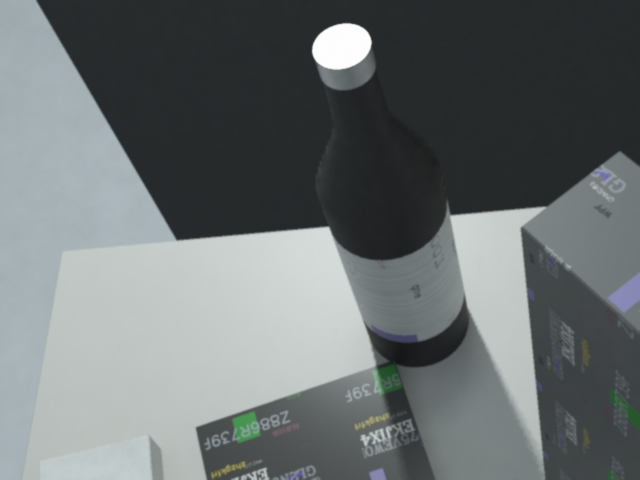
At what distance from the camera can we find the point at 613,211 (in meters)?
0.466

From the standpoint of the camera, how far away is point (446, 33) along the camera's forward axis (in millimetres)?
957

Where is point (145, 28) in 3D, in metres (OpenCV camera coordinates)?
(-0.153, -0.185, 0.962)

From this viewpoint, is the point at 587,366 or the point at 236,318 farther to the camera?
the point at 236,318

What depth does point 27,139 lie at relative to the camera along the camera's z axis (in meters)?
2.154

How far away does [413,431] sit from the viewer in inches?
29.78

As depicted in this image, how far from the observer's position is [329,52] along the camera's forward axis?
56.4 cm

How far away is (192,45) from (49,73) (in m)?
1.347

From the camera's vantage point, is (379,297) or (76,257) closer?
(379,297)

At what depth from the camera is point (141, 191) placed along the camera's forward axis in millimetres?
2024

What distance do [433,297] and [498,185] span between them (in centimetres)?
45.3

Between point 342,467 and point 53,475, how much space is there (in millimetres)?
205

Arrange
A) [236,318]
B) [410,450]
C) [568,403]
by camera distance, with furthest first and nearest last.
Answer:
[236,318], [410,450], [568,403]

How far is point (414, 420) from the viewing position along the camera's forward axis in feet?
2.499

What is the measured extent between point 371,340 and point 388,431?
7.2cm

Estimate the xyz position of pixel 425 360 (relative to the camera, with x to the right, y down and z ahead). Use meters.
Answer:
(0.075, 0.086, 0.783)

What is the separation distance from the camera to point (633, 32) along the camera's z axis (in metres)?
0.950

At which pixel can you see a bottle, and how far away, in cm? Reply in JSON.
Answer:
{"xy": [387, 211], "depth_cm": 63.3}
